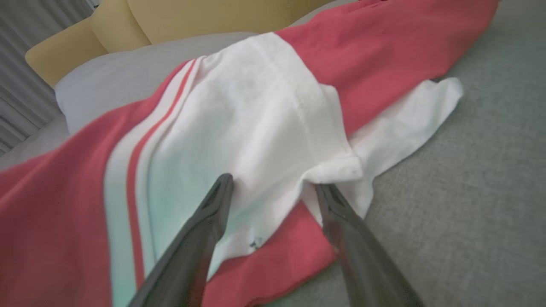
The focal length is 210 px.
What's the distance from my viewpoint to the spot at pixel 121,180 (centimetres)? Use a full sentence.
The spot at pixel 121,180 sits 9.2 centimetres from the camera.

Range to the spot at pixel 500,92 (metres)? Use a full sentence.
In this image, the depth of the spot at pixel 500,92 is roughly 0.120 metres.

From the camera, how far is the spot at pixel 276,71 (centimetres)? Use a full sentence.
Measured from the camera, the spot at pixel 276,71 is 10.7 centimetres away.

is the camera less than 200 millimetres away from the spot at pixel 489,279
Yes.

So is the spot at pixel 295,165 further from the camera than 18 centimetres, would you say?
No.

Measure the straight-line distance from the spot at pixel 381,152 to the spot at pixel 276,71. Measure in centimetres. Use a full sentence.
The Euclidean distance from the spot at pixel 381,152 to the spot at pixel 276,71 measures 6.9 centimetres.

